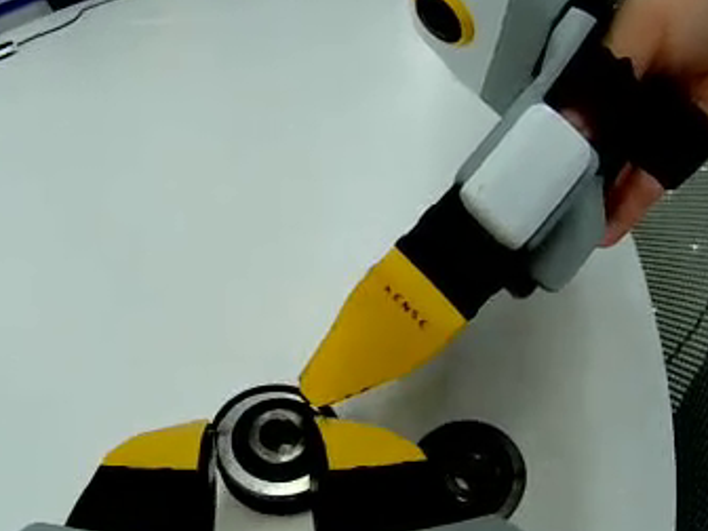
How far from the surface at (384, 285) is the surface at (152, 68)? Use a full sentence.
The estimated distance from the surface at (384, 285) to the surface at (152, 68) is 46.7 centimeters.
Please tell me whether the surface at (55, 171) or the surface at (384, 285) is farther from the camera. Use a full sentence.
Of the surface at (55, 171) and the surface at (384, 285), the camera is farther from the surface at (55, 171).
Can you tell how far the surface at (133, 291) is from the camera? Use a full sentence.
Judging by eye, the surface at (133, 291) is 20.2 centimeters from the camera.
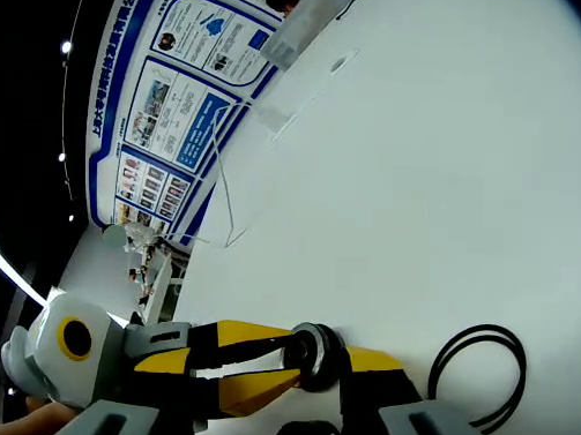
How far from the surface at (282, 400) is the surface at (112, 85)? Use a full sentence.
The estimated distance from the surface at (282, 400) to the surface at (112, 85) is 285.3 centimeters.
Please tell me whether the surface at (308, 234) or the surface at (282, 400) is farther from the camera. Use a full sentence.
Of the surface at (308, 234) and the surface at (282, 400), the camera is farther from the surface at (308, 234).
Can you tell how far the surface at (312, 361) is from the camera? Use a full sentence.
Judging by eye, the surface at (312, 361) is 12.0 centimeters from the camera.
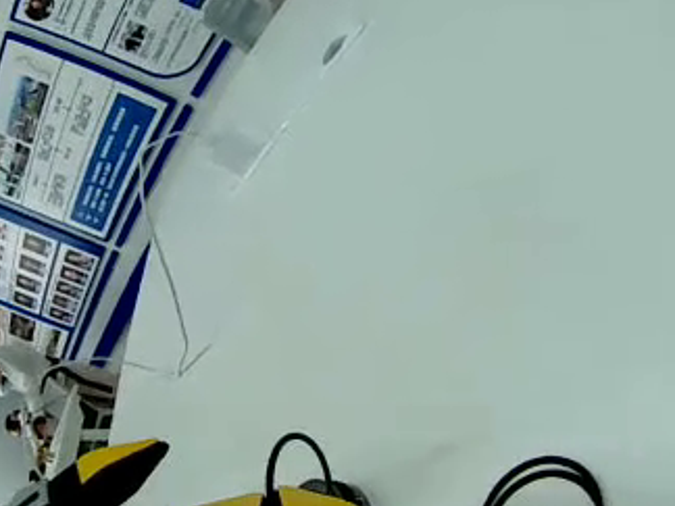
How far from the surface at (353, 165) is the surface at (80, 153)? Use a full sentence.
The estimated distance from the surface at (353, 165) to the surface at (80, 153) is 243.2 centimeters.
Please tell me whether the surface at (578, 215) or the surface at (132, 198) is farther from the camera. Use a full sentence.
Of the surface at (578, 215) and the surface at (132, 198), the camera is farther from the surface at (132, 198).
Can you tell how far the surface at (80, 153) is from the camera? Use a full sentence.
Judging by eye, the surface at (80, 153) is 217.9 centimeters from the camera.
